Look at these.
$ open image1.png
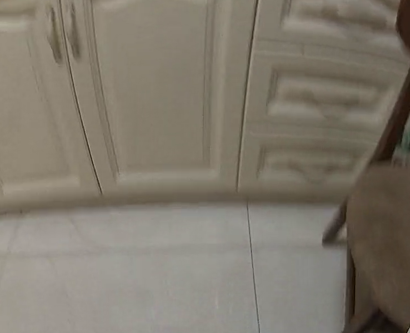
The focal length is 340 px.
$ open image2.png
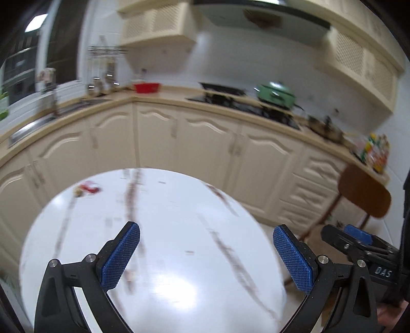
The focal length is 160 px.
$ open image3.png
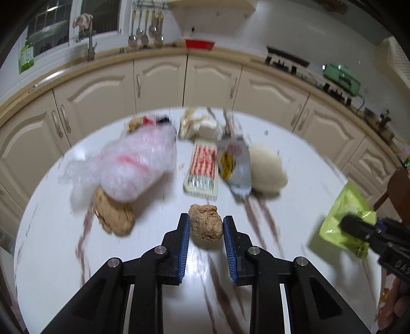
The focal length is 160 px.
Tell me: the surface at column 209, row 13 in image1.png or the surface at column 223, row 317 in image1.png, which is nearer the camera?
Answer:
The surface at column 209, row 13 in image1.png.
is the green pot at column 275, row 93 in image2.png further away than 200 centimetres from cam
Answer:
No.
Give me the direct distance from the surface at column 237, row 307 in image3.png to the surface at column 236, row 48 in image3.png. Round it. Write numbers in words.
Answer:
One hundred seventy-two centimetres.
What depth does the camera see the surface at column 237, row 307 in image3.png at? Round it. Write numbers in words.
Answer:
Eleven centimetres.
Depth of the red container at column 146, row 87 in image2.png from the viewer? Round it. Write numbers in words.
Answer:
One hundred eighteen centimetres.
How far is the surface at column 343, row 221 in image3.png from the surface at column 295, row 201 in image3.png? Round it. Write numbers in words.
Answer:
Eight centimetres.
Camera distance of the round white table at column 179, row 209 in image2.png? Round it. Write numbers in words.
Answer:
Thirty-six centimetres.
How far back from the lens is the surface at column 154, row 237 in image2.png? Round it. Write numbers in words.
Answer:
Twenty-nine centimetres.
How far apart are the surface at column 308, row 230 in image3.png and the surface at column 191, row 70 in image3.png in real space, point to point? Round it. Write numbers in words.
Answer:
One hundred seventeen centimetres.
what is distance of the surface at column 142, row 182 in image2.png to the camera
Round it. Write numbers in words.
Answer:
Forty-two centimetres.
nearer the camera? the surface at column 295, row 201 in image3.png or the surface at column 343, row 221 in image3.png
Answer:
The surface at column 343, row 221 in image3.png.
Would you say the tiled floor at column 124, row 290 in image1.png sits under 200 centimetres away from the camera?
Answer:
Yes.
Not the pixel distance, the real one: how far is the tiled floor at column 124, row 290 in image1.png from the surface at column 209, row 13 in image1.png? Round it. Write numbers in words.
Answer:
Seventy-three centimetres.
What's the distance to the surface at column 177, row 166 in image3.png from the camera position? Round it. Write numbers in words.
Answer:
Twenty-two centimetres.
